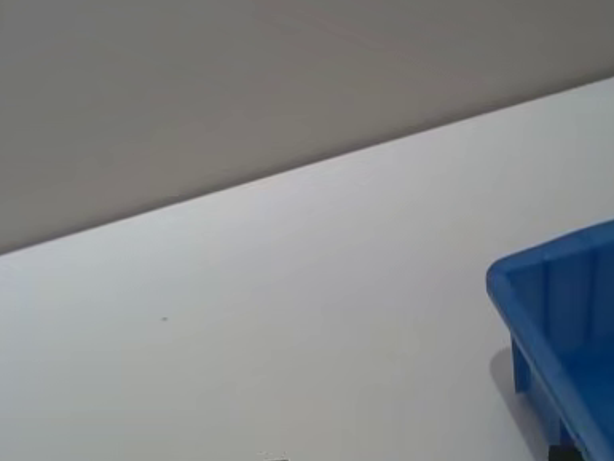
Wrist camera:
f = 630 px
What distance separates the point at (222, 181) from the camera? Roughly is fine. Tell me briefly.
Approximately 535 millimeters.
Give the depth of the point at (259, 287) relative to the camera. Roughly is fine. Tell me briefly.
Looks like 421 millimeters.
Compute the depth of the point at (469, 248) in camera coordinates. Roughly is fine. Tell me briefly.
401 millimeters.
Can you tell how far the point at (161, 211) is from the camera? Roughly is fine. Tell me briefly.
Roughly 522 millimeters from the viewpoint.
